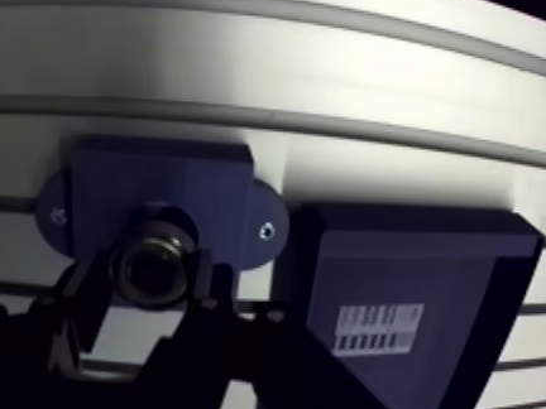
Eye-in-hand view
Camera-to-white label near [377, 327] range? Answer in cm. 26.1 cm
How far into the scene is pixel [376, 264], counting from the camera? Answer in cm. 24.4 cm
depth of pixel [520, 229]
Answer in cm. 22.8 cm
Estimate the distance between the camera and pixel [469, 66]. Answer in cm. 21.4 cm
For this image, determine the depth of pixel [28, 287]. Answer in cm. 23.7 cm
